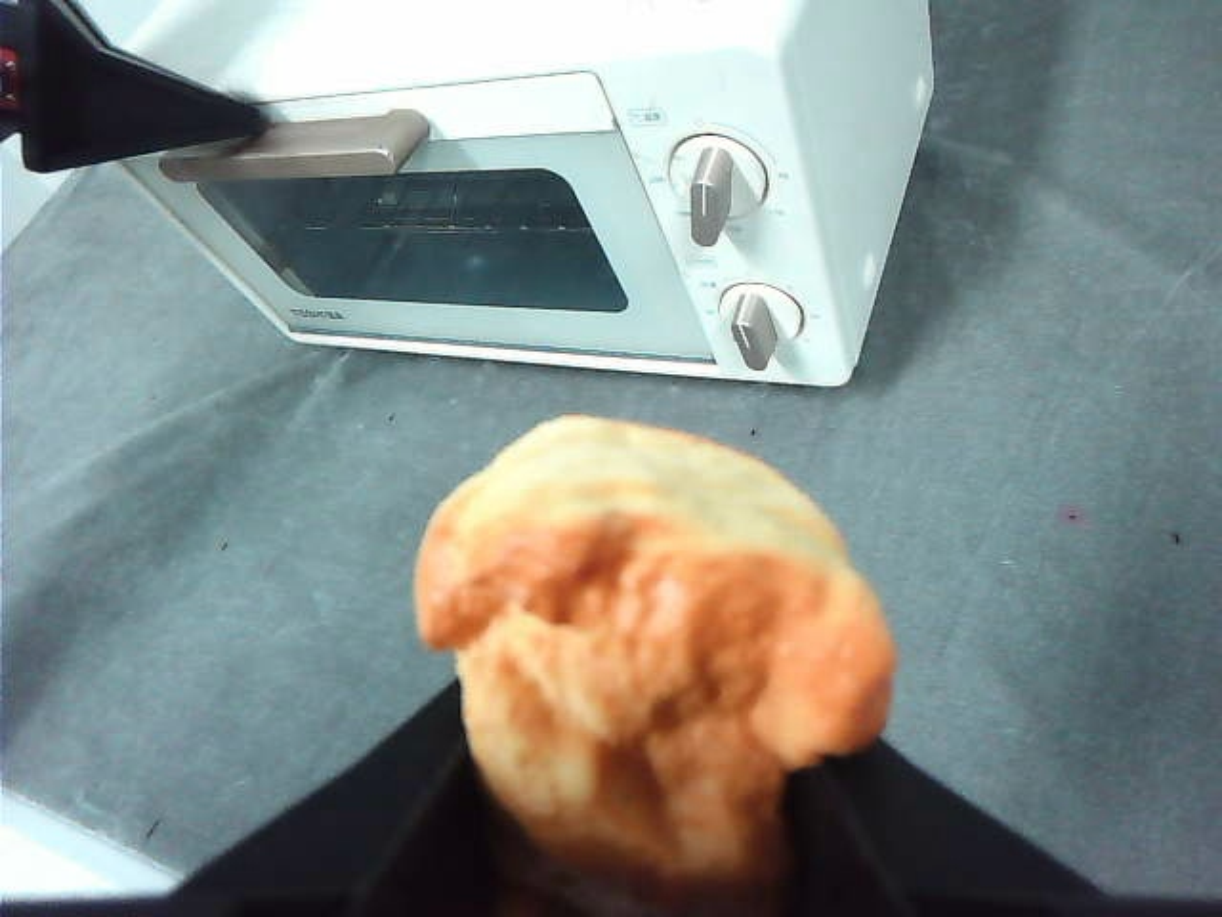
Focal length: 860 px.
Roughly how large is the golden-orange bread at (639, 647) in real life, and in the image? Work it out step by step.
Actual span ≈ 4.5 cm
Endpoints: (438, 512), (810, 763)
Span in pixels = sqrt((810 - 438)^2 + (763 - 512)^2) = 449 px
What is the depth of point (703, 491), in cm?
9.1
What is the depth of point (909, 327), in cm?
43.2
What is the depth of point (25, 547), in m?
0.570
